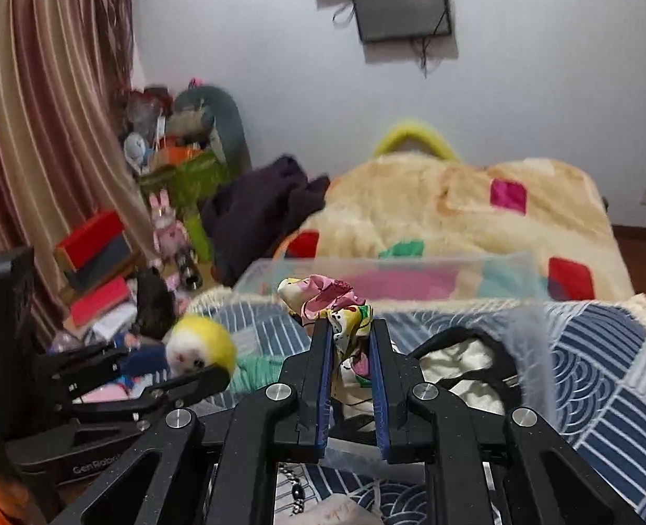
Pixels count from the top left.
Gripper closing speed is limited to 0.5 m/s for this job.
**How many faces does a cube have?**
Six faces

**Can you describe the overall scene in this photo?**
A black two-fingered gripper is holding a colorful piece of patterned fabric above a clear plastic container on a blue and white patterned cloth. Behind it are a cream blanket with colored patches, a dark bundle of cloth and a cluttered pile of toys and boxes. A striped curtain hangs on the left in front of a plain pale wall.

**Could you estimate how far the surface at (175, 269) is from the camera?**
The surface at (175, 269) is at a depth of 41.0 inches.

**Along the camera's viewing axis, how much farther is the surface at (248, 259) than the surface at (157, 362)?**
Depth-wise, the surface at (248, 259) exceeds the surface at (157, 362) by 21.4 inches.

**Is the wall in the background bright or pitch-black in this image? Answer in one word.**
Bright

**Camera-to-surface at (242, 16) range?**
Along the camera's viewing axis, the surface at (242, 16) is 50.4 inches out.

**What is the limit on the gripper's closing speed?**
0.5 m/s

**Check the photo: how much farther is the surface at (612, 172) than the floral scrunchie at (326, 302)?**
Seen from the camera, the surface at (612, 172) lies further off than the floral scrunchie at (326, 302) by about 35.3 inches.

